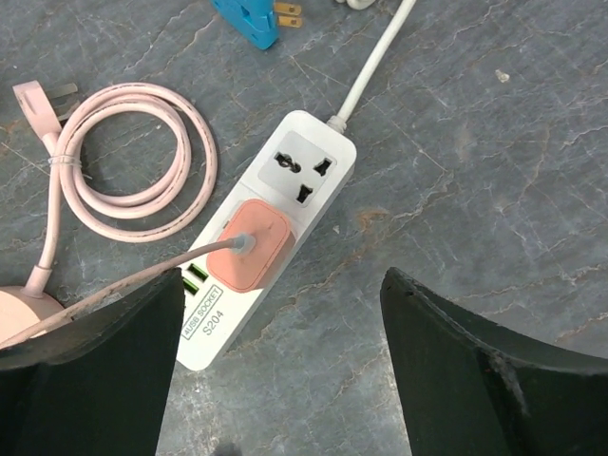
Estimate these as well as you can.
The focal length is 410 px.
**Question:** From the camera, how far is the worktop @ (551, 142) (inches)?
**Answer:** The depth is 10.2 inches.

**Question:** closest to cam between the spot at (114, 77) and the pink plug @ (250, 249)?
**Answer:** The pink plug @ (250, 249), by the look of it.

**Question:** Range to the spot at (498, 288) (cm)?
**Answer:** 25.0 centimeters from the camera.

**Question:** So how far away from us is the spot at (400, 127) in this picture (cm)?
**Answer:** Its depth is about 26.5 centimeters.

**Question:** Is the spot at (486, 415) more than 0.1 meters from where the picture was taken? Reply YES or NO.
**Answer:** NO

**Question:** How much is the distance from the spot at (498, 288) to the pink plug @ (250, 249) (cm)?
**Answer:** They're about 15.6 centimeters apart.

